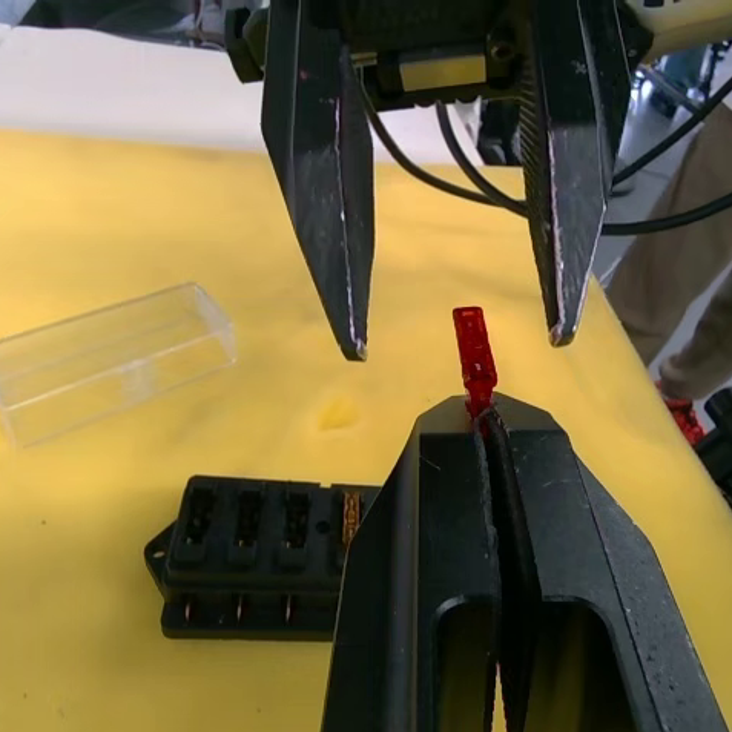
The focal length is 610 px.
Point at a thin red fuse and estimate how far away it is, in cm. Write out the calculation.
Location: (474, 356)
Edges: (468, 307), (485, 408)
Size in pixels = sqrt((485 - 468)^2 + (408 - 307)^2) = 102 px
Real size ≈ 1.4 cm
Distance = focal length * real size / size in pixels = 610 * 1.4 / 102 = 8.4 cm
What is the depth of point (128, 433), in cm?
22.7
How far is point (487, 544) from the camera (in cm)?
6.2
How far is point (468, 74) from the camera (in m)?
0.123
